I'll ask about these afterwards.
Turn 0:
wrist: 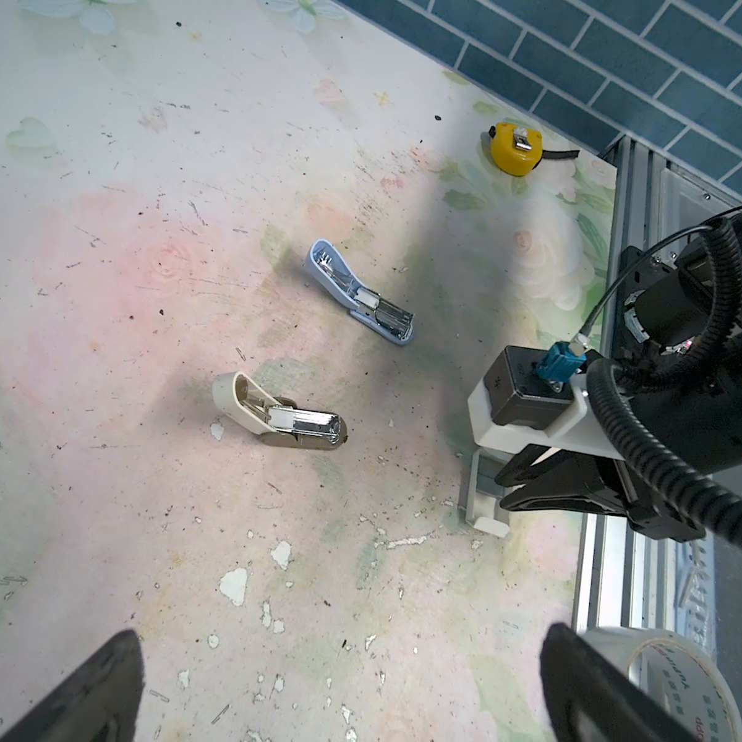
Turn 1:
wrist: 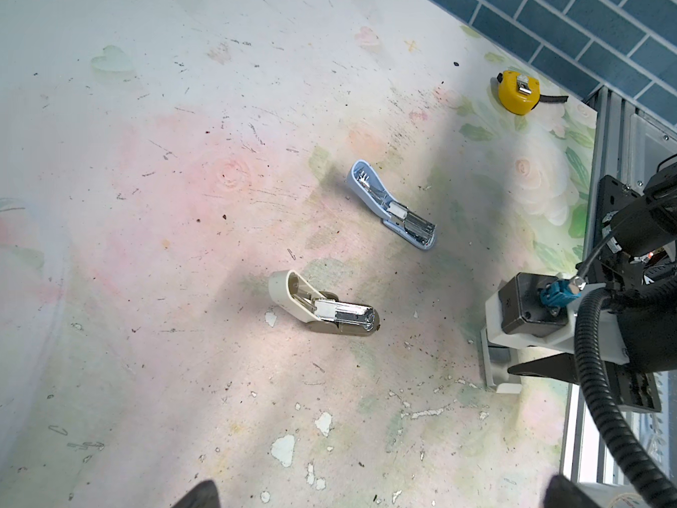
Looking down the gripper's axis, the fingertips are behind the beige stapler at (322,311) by nineteen centimetres.
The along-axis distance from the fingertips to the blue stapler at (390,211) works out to twenty-nine centimetres.
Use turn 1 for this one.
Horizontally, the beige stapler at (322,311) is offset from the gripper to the left.
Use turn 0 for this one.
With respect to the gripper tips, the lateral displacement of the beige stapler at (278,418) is four centimetres left.
